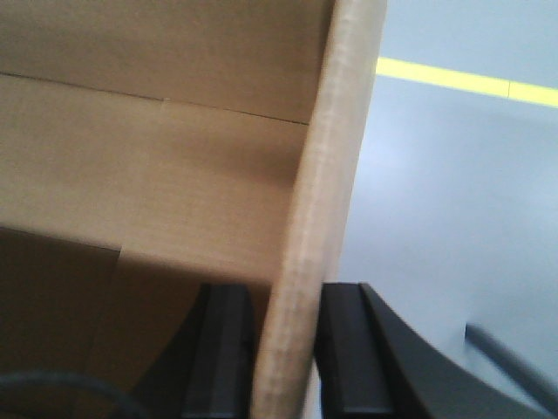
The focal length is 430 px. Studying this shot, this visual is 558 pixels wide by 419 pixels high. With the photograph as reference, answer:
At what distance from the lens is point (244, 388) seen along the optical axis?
0.273ft

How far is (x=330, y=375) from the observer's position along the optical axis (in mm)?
83

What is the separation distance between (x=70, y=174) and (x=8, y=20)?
0.12 metres

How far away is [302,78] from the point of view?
0.795 feet

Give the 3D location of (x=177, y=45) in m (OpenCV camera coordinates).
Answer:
(-0.056, -0.084, 0.240)

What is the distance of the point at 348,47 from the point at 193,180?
0.23m

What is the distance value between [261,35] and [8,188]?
25.4cm

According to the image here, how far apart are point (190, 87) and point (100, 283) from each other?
157 millimetres

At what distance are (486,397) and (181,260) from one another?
0.27 m

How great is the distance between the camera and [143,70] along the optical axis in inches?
11.32

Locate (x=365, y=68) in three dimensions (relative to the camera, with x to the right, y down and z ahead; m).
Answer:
(0.029, -0.042, 0.143)

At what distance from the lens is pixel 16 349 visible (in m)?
0.30

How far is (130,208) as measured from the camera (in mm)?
325

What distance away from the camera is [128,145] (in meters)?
0.34

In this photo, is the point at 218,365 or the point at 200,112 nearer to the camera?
the point at 218,365

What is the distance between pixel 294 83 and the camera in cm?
25.4

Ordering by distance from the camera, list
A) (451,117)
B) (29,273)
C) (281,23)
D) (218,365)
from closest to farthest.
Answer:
(218,365) → (281,23) → (29,273) → (451,117)

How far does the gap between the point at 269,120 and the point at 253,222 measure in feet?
0.26

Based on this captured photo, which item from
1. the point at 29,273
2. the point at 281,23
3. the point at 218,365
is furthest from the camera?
the point at 29,273

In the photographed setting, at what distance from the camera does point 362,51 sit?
0.13m

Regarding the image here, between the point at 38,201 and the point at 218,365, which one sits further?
the point at 38,201

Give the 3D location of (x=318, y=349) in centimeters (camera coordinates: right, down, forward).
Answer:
(1.0, 3.6, 10.0)

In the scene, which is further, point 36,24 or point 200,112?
point 200,112
